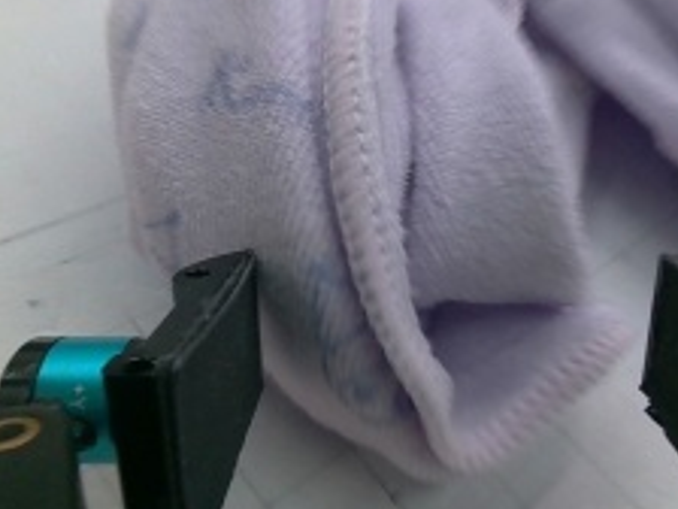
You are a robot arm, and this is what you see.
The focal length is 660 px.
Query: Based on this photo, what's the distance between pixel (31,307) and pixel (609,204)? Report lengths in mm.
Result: 153 mm
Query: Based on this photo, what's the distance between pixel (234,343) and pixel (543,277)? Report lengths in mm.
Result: 43 mm
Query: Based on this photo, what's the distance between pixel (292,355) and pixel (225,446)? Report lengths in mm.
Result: 17 mm
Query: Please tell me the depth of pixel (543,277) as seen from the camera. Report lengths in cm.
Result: 9.0 cm
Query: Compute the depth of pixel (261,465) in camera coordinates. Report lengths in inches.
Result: 4.8 in
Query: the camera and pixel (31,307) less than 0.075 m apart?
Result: no
